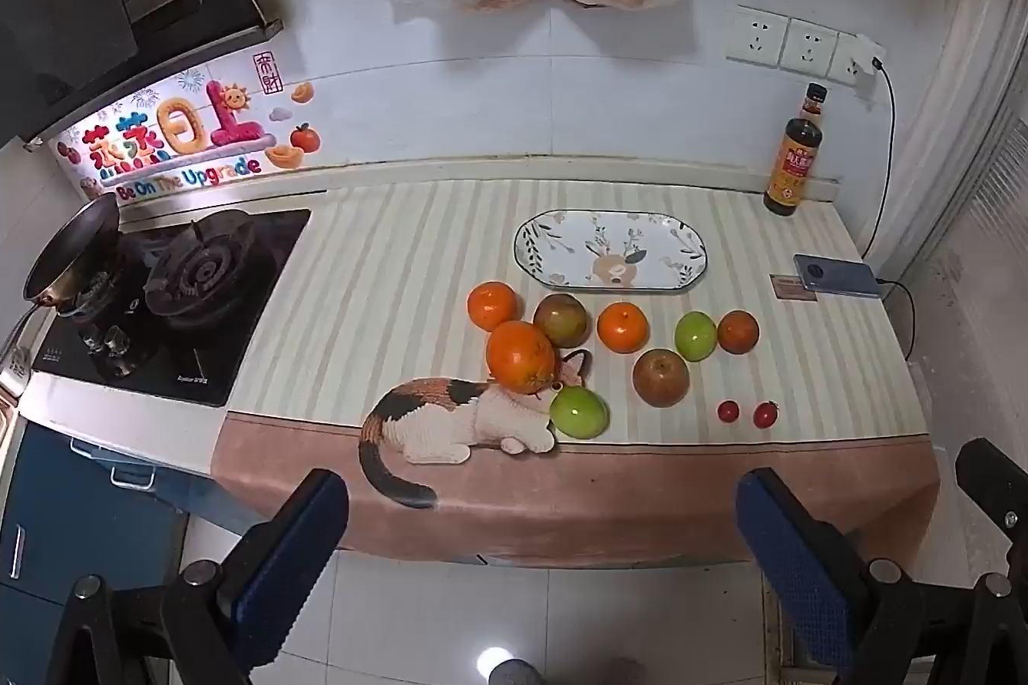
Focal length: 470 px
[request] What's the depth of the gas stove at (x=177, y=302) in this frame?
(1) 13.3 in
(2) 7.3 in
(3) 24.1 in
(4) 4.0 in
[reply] 3
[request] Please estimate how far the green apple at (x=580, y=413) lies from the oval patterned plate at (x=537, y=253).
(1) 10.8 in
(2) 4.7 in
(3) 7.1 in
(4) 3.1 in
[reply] 1
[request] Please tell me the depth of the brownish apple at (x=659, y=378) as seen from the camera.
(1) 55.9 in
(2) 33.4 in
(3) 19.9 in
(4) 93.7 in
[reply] 3
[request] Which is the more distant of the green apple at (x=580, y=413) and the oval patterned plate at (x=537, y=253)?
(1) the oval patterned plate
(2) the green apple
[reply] 1
